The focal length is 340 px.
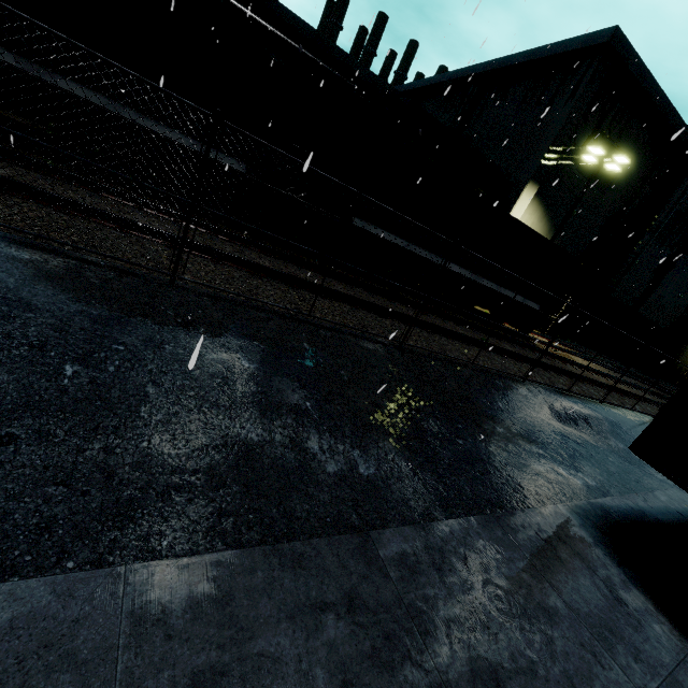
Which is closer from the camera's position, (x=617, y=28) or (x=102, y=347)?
(x=102, y=347)

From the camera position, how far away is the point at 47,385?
2.55 meters

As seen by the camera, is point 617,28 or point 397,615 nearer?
point 397,615

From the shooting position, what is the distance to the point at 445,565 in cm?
227

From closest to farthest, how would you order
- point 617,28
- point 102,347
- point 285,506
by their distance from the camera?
point 285,506 → point 102,347 → point 617,28

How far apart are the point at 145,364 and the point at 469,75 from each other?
113 ft

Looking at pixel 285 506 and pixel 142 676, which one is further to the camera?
pixel 285 506

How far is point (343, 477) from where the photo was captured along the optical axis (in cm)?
331

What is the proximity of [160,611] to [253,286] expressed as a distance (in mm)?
4973

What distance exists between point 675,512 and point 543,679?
4.77 m

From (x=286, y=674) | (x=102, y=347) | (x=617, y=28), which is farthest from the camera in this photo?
(x=617, y=28)

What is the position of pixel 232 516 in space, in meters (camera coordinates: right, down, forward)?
(-0.80, 1.24, 2.46)

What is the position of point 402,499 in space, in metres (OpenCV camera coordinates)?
(0.58, 1.53, 3.40)

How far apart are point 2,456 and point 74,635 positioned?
149 cm

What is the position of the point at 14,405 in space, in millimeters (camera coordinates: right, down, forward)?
(-2254, 423, 2354)

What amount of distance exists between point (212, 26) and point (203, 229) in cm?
450

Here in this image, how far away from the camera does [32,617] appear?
125cm

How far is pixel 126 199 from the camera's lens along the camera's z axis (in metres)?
6.79

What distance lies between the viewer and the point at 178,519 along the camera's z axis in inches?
89.7

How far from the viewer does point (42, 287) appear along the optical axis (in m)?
3.40

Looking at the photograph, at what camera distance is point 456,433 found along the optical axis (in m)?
5.23

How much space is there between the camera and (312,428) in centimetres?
353

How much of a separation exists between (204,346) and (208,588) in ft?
8.43
